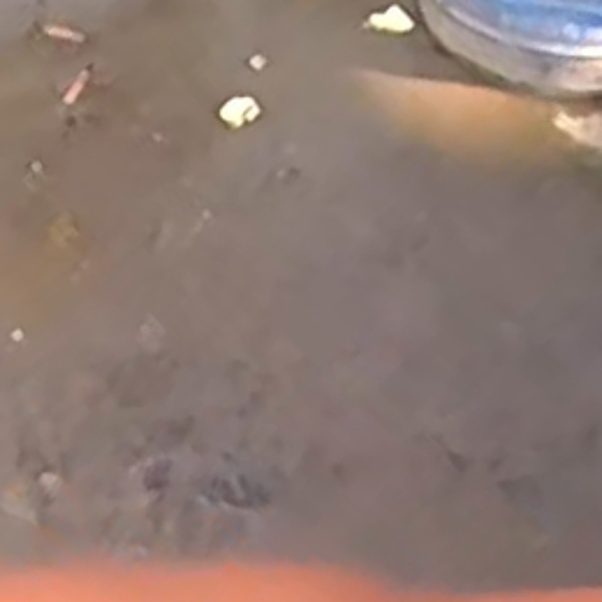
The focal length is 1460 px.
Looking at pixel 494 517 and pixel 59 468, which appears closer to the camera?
pixel 494 517

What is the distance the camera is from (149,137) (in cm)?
125.4

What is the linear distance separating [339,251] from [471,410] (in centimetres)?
16.0

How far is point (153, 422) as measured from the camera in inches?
42.24

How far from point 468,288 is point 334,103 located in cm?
25.3

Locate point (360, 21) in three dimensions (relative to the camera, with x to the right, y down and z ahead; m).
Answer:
(0.057, -0.268, 1.395)

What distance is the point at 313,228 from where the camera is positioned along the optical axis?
119.0 cm

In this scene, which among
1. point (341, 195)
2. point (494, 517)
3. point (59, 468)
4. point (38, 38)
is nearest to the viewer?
point (494, 517)

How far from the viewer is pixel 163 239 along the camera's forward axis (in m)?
1.211

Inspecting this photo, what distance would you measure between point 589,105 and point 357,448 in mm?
481

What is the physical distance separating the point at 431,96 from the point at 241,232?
0.771 ft

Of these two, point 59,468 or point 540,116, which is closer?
point 59,468

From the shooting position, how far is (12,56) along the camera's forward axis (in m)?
1.356

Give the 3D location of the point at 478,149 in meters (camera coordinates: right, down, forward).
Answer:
(0.156, -0.134, 1.294)

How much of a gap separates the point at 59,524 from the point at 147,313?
20.5 centimetres

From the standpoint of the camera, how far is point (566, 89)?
1.312 meters

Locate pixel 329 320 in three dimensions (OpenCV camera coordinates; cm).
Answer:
(2.2, 1.5, 116.4)

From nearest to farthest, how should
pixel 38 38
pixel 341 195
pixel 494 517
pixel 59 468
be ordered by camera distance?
pixel 494 517, pixel 59 468, pixel 341 195, pixel 38 38

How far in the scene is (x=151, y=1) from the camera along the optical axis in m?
1.385

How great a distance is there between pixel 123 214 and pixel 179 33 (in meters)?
0.234

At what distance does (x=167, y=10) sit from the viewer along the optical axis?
137.9 cm

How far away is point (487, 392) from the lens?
1.155 meters
